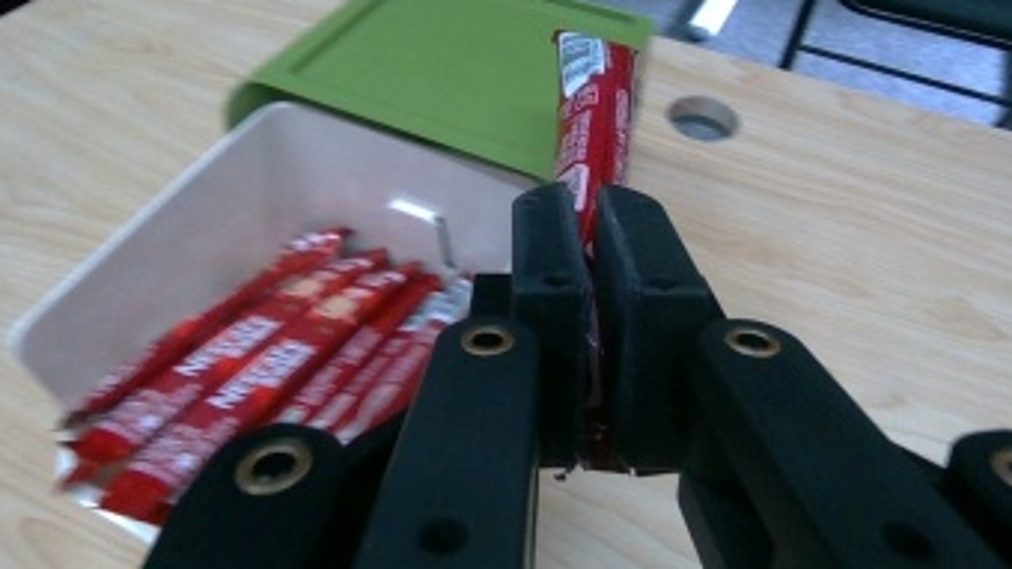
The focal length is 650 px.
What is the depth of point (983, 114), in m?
1.399
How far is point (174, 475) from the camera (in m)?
0.200
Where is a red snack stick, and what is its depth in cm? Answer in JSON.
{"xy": [230, 412], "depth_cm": 22.0}
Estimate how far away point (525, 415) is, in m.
0.061
